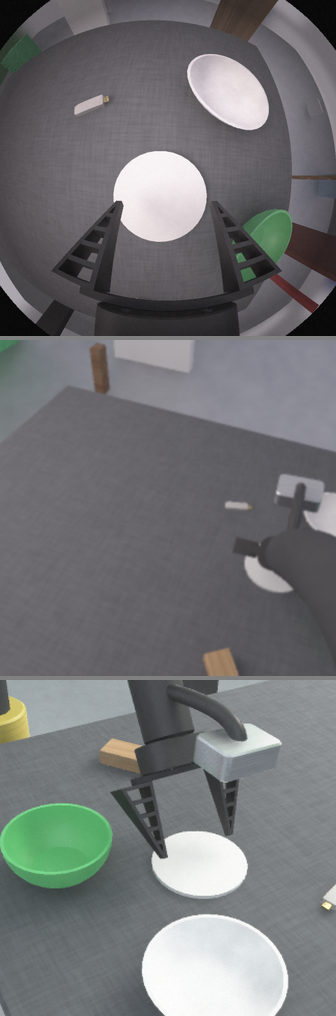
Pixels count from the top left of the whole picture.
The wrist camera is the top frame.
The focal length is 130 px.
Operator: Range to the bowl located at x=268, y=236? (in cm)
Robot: 12.3
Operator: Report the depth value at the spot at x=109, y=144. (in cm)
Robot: 12.2
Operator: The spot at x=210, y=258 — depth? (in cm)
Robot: 12.5
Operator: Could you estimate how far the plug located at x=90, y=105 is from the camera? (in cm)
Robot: 11.4
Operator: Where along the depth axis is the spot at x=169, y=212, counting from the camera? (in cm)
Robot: 12.0
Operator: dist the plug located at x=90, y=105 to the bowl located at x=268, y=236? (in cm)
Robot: 28.6
